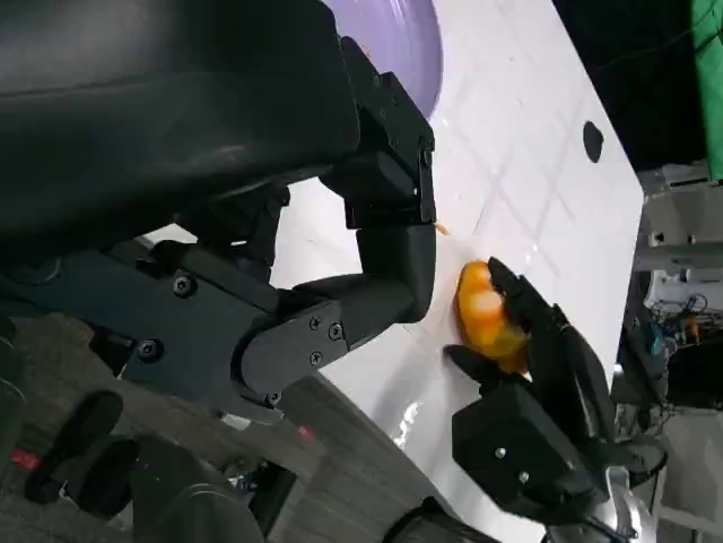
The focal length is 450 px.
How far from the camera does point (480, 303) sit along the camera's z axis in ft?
1.200

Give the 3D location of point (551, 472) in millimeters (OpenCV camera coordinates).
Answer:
(91, 99, 219)

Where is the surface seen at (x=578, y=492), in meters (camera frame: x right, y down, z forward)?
(0.109, 0.113, 0.227)

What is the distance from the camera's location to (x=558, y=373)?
0.290 meters

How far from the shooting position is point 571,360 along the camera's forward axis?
0.943ft

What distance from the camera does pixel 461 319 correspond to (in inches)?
15.38

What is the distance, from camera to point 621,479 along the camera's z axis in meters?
0.248

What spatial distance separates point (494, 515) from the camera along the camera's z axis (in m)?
0.419

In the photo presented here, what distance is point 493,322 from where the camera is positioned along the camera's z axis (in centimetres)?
36.2

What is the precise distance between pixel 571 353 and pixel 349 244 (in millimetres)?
166

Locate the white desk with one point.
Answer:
(531, 170)

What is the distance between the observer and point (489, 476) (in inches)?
9.05

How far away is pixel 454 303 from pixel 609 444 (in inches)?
6.42

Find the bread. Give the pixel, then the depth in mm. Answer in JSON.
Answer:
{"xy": [487, 311], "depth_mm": 363}
